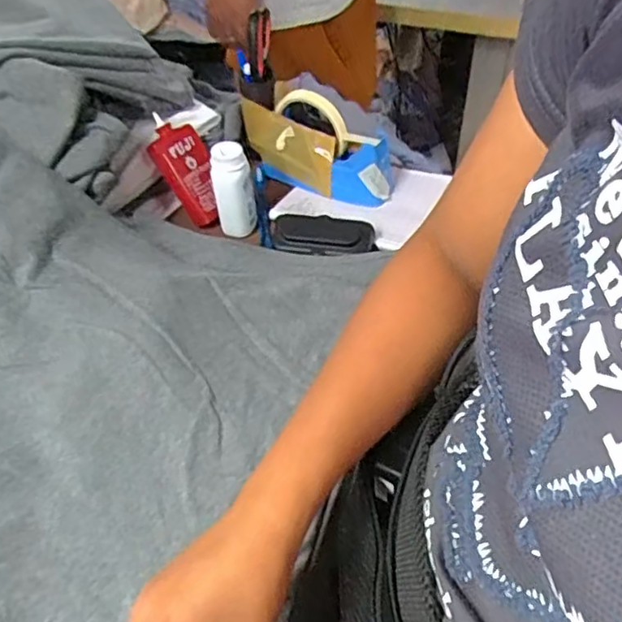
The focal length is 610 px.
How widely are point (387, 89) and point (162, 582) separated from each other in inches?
71.44

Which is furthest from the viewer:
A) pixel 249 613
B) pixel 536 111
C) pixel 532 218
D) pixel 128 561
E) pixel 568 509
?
pixel 128 561

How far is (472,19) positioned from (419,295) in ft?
4.06

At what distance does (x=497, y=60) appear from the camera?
1507mm

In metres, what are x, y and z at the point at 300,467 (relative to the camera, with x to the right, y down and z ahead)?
(-0.005, 0.086, 0.329)

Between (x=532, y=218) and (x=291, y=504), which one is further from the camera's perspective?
(x=291, y=504)

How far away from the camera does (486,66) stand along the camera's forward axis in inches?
59.62

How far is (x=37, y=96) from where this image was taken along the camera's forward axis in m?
0.60

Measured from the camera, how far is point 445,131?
2.05 meters

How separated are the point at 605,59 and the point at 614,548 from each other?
0.545ft

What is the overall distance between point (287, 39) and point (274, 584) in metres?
1.05

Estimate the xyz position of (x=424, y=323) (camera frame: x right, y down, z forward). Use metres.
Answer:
(0.070, 0.009, 0.362)

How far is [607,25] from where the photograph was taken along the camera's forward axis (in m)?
0.21

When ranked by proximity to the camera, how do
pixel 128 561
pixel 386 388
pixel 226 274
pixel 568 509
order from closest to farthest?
pixel 568 509 < pixel 386 388 < pixel 128 561 < pixel 226 274

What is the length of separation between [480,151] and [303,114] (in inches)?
16.10

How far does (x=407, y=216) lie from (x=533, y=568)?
1.690 feet

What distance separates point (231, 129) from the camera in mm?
754

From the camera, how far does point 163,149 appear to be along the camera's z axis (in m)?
0.69

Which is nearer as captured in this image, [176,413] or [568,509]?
[568,509]

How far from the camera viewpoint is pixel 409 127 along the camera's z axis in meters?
1.97

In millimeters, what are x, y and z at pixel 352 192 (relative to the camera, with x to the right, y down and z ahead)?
(53, -138, 736)

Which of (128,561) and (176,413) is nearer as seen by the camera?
(128,561)

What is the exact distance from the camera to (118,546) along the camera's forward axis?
41.4 centimetres
